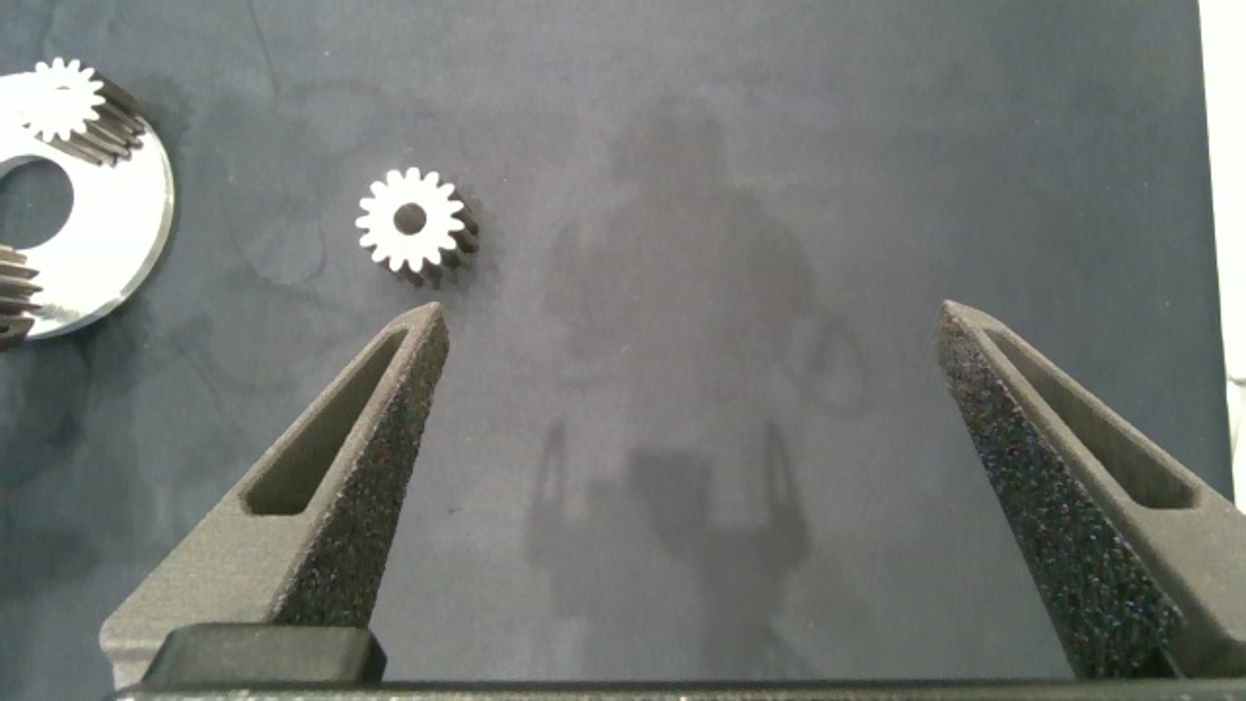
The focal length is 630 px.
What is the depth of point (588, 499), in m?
0.302
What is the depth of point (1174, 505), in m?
0.081
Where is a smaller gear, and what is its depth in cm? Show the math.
Pixel: (417, 222)
Opposite edges: (377, 182), (454, 270)
Size in pixels = sqrt((454 - 377)^2 + (270 - 182)^2) = 117 px
Real size: about 5.3 cm
Distance from the camera = focal length * real size / size in pixels = 630 * 5.3 / 117 = 28.5 cm
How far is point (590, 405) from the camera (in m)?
0.308
